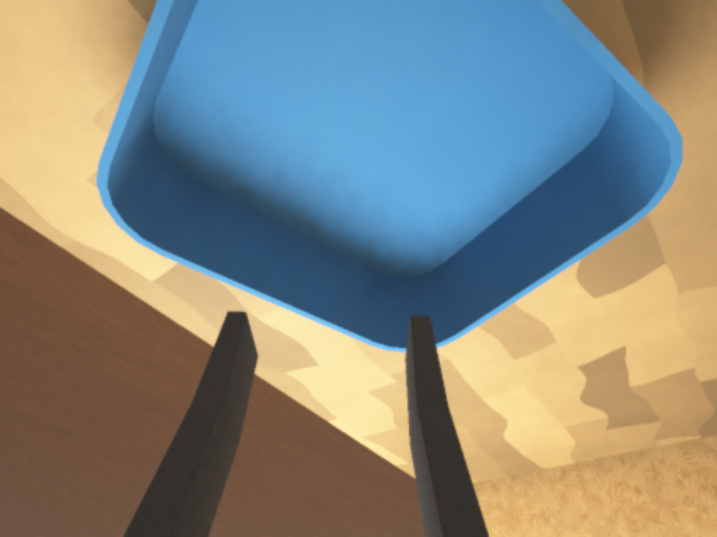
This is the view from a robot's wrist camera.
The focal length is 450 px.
What about the point at (x=42, y=171), within 14 cm of the jaw tips? Answer: no
Which is closer, the bin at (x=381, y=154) or the point at (x=605, y=23), to the gripper fingertips? Answer: Between the point at (x=605, y=23) and the bin, the end-of-arm tool is nearest to the bin.
Left or right: which way must the jaws travel to line up with the point at (x=539, y=371)? Answer: For alignment with the point at (x=539, y=371), the direction of travel is right.
